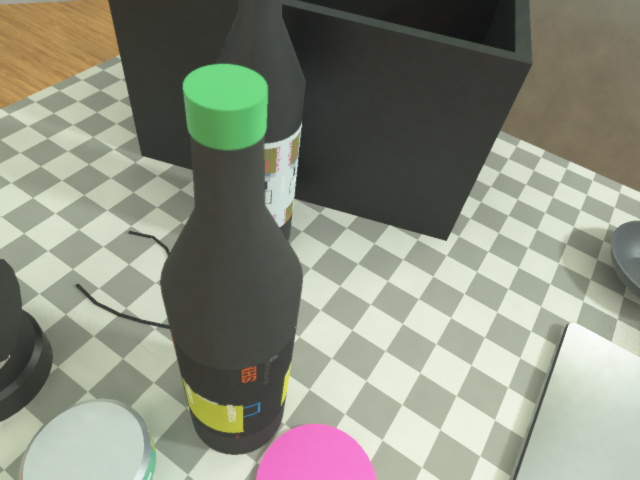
Let me know the depth of the spot at [168, 348].
=> 426 mm.
Could you estimate how far the bottle at [231, 270] is from the camera?
=> 218 mm.
Can you estimate how far the spot at [540, 262] is from the spot at [483, 188]?
=> 124 mm.
I want to know how far the spot at [251, 44] is from the camera.
=> 344 mm.
what is distance of the spot at [538, 432] to the camera
=> 402 mm.
how far away is the spot at [483, 188] from the camera in this shot
=> 618 mm.
What is the true 3D distance from the bottle at [231, 270] to the spot at [538, 432]?
=> 325 mm.
